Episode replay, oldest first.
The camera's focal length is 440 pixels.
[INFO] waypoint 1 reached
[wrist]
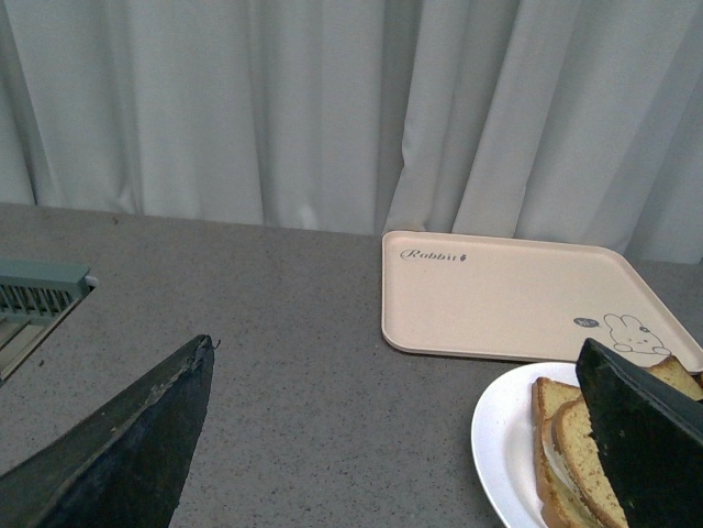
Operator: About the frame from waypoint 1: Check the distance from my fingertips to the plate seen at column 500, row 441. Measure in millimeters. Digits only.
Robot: 325
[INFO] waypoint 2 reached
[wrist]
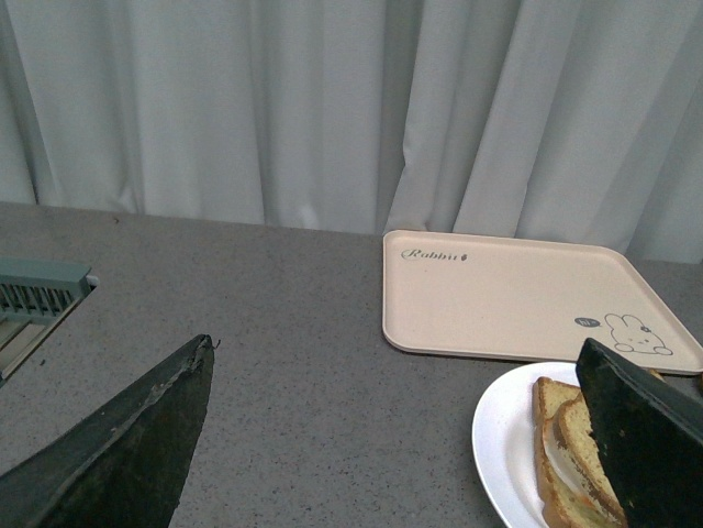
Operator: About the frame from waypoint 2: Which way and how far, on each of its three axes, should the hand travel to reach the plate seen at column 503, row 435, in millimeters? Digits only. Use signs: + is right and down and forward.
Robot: +126, +248, +183
